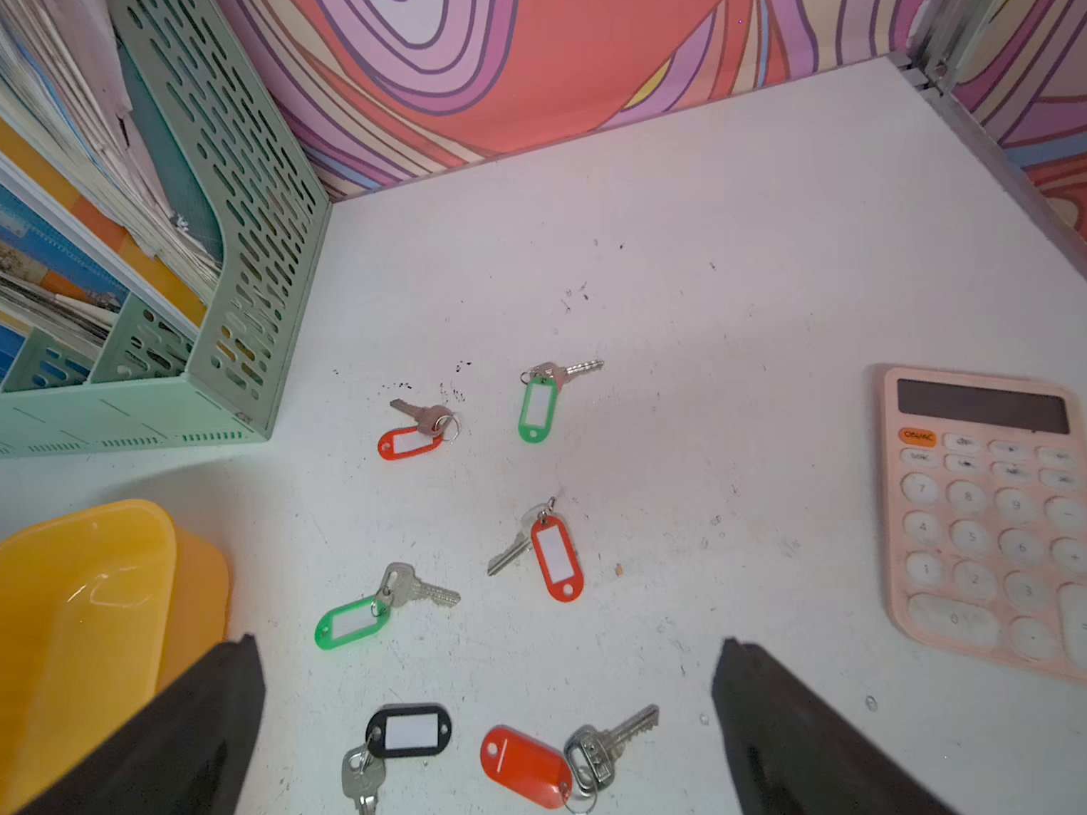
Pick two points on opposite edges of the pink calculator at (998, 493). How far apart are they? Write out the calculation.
Physical span ~ 14.4 cm
Opposite edges: (992, 376), (1008, 666)
Span in the image = sqrt((1008 - 992)**2 + (666 - 376)**2) = 290 px
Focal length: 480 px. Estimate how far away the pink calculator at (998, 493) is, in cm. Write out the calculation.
Depth = focal length * physical span / span in the image = 480 * 14.4 / 290 = 23.8 cm
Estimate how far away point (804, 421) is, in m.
0.30
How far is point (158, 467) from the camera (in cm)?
39.7
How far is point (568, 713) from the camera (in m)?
0.26
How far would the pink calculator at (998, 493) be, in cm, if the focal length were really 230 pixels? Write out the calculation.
Depth = focal length * physical span / span in the image = 230 * 14.4 / 290 = 11.4 cm
